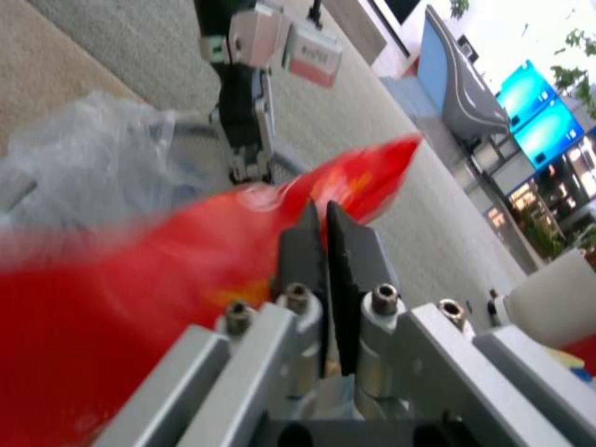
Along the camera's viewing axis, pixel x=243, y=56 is 19 cm out.
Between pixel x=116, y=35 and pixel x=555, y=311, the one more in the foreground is pixel x=116, y=35.
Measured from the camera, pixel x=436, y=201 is 183 cm away.
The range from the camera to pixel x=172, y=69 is 71 cm.
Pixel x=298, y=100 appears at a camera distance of 108 cm.
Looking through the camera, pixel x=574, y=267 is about 141 cm away.
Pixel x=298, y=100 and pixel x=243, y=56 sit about 93 cm from each other.
